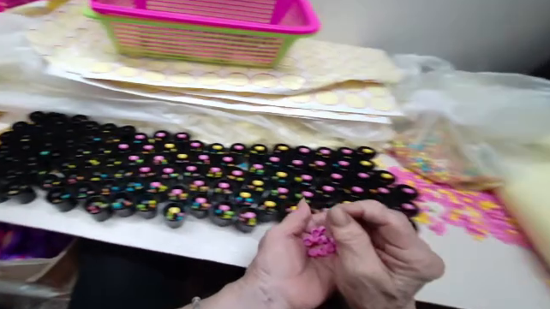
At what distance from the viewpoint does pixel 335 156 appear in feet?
1.546

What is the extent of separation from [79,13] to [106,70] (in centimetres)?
19.5

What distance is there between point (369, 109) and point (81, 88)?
464mm

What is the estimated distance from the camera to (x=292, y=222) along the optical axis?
28.3 centimetres

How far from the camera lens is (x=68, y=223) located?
1.012 feet

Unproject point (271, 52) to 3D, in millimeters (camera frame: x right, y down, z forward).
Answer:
(-6, -211, 425)

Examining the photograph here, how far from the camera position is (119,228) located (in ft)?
1.058

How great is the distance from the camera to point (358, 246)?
0.226 m

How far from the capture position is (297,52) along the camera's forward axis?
0.519 metres

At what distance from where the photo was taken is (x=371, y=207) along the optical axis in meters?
0.233

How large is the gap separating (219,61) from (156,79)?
0.382 ft

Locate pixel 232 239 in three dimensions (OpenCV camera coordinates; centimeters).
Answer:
(-5.5, 14.1, 35.4)

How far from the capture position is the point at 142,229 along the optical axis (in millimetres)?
329

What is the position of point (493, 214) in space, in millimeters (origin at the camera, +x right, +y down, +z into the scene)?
(287, 106, 487)

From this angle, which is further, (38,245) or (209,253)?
(38,245)

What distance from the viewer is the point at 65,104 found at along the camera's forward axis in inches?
15.08

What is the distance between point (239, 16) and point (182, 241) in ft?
1.835

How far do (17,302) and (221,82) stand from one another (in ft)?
2.668

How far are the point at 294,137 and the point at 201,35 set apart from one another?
0.254m
